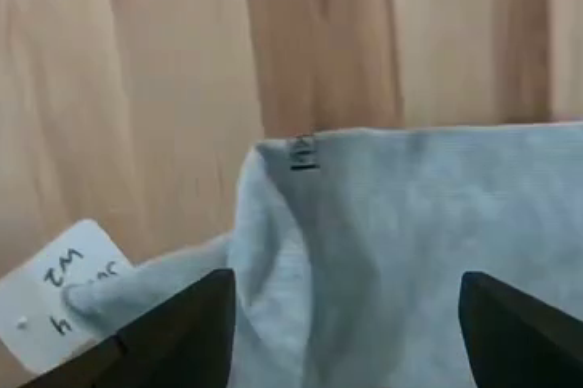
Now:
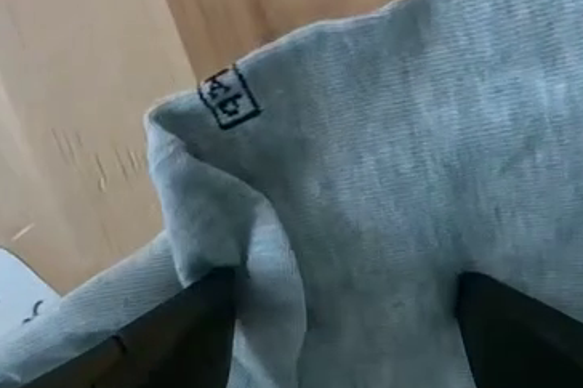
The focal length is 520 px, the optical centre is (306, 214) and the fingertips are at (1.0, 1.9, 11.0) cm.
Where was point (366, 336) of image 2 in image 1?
[338, 336]
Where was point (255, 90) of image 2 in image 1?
[319, 152]
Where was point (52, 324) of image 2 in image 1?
[134, 280]
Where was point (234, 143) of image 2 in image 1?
[295, 181]
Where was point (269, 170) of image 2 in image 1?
[309, 207]
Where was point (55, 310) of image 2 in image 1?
[135, 271]
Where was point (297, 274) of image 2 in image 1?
[310, 283]
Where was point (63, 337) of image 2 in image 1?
[140, 290]
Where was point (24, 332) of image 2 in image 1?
[112, 282]
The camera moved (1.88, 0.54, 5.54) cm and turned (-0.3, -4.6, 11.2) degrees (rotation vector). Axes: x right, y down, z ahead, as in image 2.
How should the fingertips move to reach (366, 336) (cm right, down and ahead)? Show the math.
Match in image 1: (338, 336)
Lens distortion: small
Without the rotation = (338, 336) rotated by (0.3, 4.6, -11.2) degrees = (403, 322)
Parallax in x = 403 − 366 = 37 px
Pixels from centre = 403 − 306 = 97 px
Depth = (focal length × move right − pixels from centre × move ahead) / parallax = (520 × 1.88 − 97 × 5.54) / 37 = (977.6 − 537.38) / 37 = 440.22 / 37 = 11.9 cm
Right of the camera = (x − centre x) × depth / focal length = (366 − 306) × 11.9 / 520 = 1.4 cm
Down from the camera = (y − centre y) × depth / focal length = (336 − 214) × 11.9 / 520 = 2.8 cm
Offset = (right, down, depth) − fingertips = (1.4, 2.8, 11.9) − (1.0, 1.9, 11.0) = (0.4, 0.9, 0.9) cm
Would the fingertips close on that exact spot? maybe
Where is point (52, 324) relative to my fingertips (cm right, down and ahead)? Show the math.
Match in image 1: (134, 280)
Lens distortion: small
Without the rotation = (134, 280) rotated by (0.3, 4.6, -11.2) degrees = (194, 303)
Parallax in x = 194 − 52 = 142 px
Pixels from centre = 194 − 306 = -112 px
Depth = (focal length × move right − pixels from centre × move ahead) / parallax = (520 × 1.88 − (-112) × 5.54) / 142 = (977.6 − (-620.48)) / 142 = 1598.08 / 142 = 11.3 cm
Right of the camera = (x − centre x) × depth / focal length = (52 − 306) × 11.3 / 520 = -5.5 cm
Down from the camera = (y − centre y) × depth / focal length = (324 − 214) × 11.3 / 520 = 2.4 cm
Offset = (right, down, depth) − fingertips = (-5.5, 2.4, 11.3) − (1.0, 1.9, 11.0) = (-6.5, 0.5, 0.3) cm
Would the fingertips close on that exact spot? no
